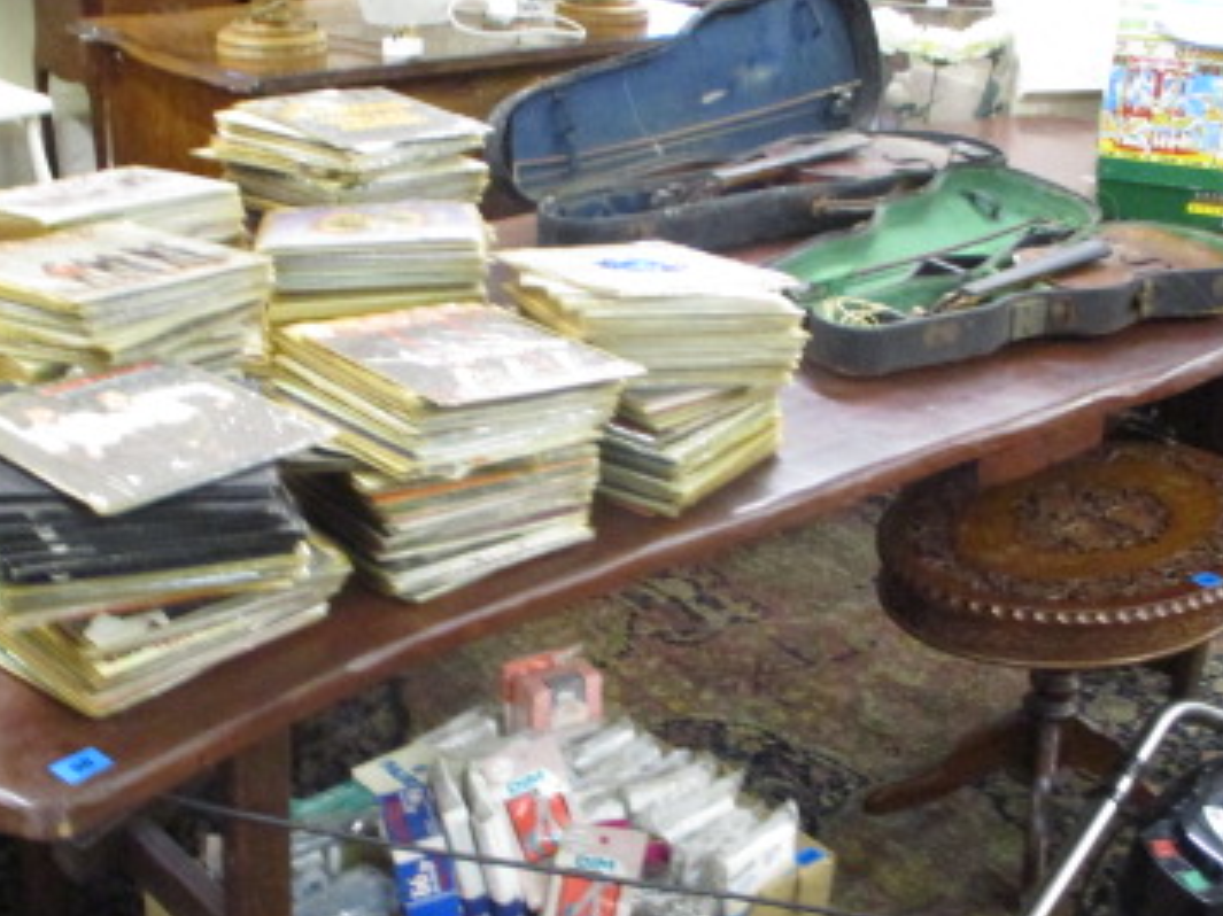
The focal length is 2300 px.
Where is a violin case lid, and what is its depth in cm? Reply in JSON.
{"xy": [694, 115], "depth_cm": 224.9}
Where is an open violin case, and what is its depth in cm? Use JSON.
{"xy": [838, 191], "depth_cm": 209.2}
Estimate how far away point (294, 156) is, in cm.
180.3
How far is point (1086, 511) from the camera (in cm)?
209.1
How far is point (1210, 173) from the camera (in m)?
2.15
